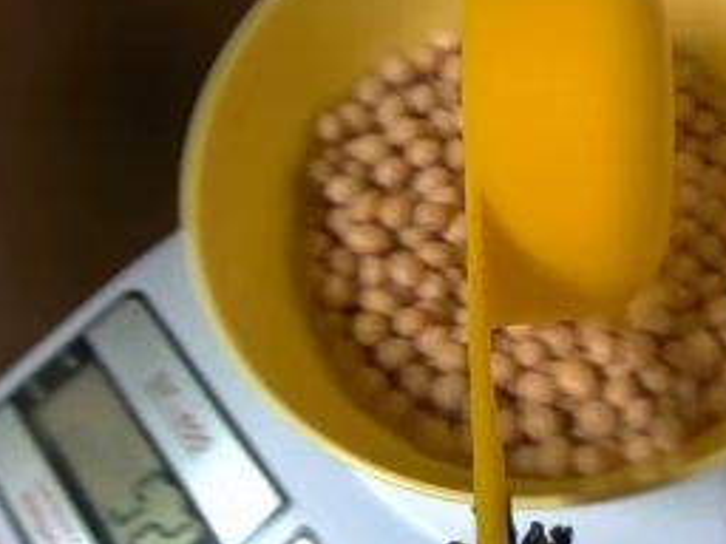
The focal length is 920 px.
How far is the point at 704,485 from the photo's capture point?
0.162 metres

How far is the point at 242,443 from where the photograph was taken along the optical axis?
20.6cm

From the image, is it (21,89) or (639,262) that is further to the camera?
(21,89)

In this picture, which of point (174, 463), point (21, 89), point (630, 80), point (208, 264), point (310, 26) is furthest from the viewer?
point (21, 89)

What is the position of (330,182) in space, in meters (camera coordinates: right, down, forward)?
(-0.006, -0.017, 0.183)

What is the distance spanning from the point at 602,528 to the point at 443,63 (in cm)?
9.8

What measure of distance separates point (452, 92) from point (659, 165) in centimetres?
7.0

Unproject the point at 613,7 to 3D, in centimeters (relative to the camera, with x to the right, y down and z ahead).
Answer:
(3.5, -3.7, 12.6)

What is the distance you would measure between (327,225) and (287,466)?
0.181ft

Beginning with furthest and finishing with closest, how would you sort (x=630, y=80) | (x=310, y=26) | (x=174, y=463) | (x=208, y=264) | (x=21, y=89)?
(x=21, y=89) > (x=174, y=463) > (x=310, y=26) > (x=208, y=264) > (x=630, y=80)

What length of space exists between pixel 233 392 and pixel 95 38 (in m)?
0.137

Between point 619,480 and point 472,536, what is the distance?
0.170 ft

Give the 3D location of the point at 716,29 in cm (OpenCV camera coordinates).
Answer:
(6.9, -4.7, 17.3)

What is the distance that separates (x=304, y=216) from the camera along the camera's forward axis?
0.592 ft

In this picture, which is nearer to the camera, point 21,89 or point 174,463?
point 174,463

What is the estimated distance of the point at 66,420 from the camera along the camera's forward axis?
223mm

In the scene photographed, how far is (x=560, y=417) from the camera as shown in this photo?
162 mm

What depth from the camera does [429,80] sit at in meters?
0.192

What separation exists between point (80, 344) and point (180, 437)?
3.7 centimetres

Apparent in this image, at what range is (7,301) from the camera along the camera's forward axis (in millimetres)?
262

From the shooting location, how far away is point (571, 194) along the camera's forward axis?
0.415ft

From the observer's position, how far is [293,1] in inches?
6.87

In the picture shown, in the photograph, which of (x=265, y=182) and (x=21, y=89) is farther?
(x=21, y=89)
